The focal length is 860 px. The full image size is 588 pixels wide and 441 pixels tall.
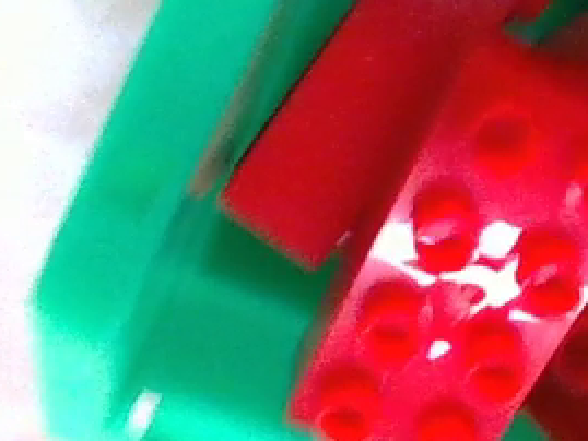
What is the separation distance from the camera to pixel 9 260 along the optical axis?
17.2cm

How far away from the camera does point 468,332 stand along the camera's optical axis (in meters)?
0.120

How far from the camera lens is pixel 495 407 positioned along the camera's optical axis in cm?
12.4

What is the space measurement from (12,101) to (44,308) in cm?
8.4

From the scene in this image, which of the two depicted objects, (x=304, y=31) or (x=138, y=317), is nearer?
(x=138, y=317)

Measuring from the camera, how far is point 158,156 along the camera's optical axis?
0.088 metres

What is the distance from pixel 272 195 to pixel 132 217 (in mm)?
46

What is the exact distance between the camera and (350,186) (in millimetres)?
132

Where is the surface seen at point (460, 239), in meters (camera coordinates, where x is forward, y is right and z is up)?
(0.115, 0.023, -0.003)

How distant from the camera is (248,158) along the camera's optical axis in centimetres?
13.3

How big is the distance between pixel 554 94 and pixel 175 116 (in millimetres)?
50

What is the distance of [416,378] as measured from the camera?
12.4cm

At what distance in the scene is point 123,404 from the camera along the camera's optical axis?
0.419ft

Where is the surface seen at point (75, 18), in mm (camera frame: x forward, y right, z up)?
(162, -40, 37)

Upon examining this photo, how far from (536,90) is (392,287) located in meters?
0.033

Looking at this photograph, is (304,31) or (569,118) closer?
(569,118)

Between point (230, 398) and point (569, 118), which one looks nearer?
point (569, 118)

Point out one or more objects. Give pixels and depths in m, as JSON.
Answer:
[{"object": "green bin", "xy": [125, 332], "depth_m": 0.098}]
